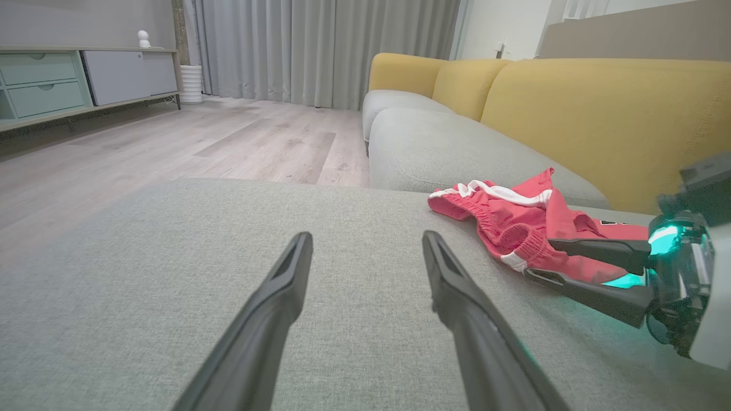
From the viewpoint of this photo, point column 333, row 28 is 305.8 centimetres away.
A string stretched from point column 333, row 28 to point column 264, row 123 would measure 157.8 centimetres.
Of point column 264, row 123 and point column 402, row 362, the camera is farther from point column 264, row 123.
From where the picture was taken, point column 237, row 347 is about 6.1 centimetres away.
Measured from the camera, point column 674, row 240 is 18.1 centimetres away.
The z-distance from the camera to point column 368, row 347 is 19.0 centimetres.
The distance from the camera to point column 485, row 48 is 225.3 centimetres.
